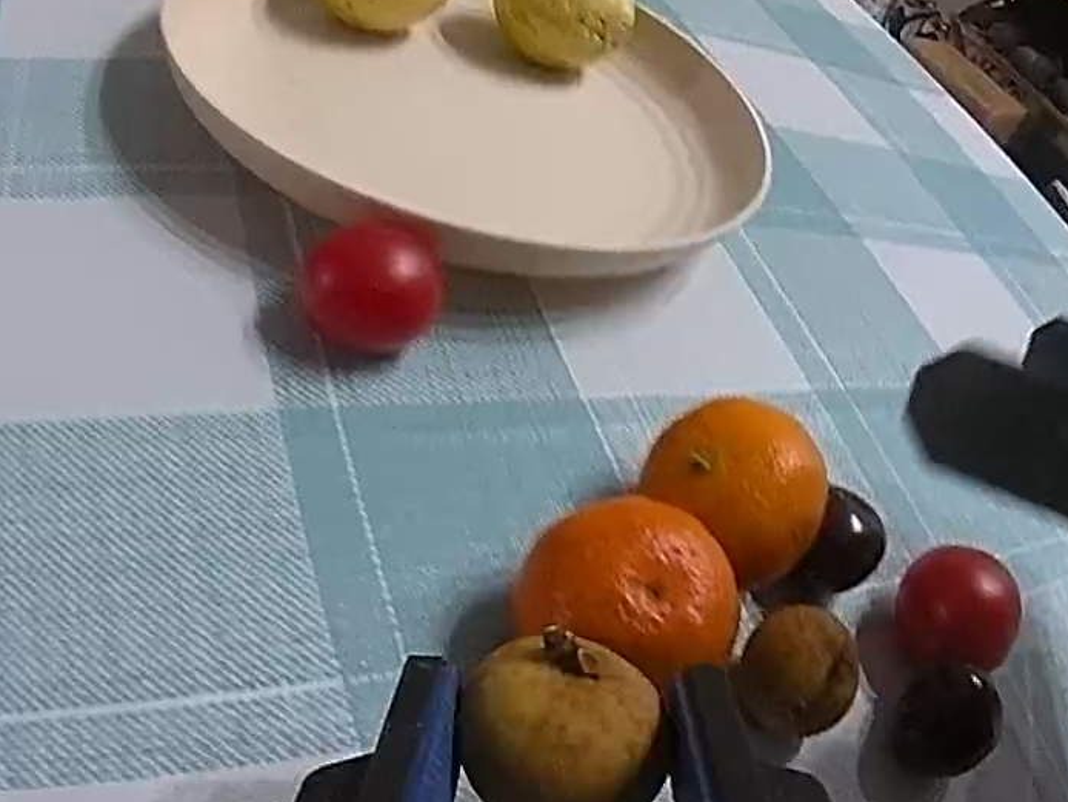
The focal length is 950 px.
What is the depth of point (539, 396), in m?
0.256
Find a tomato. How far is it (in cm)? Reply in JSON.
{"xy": [371, 287], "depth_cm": 22.6}
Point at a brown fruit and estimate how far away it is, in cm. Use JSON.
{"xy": [559, 718], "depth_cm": 12.0}
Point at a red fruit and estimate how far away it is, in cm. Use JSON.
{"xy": [961, 607], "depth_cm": 22.7}
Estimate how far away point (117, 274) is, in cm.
22.8
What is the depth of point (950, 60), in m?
1.820
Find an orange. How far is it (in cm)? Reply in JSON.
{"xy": [636, 579], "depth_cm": 18.3}
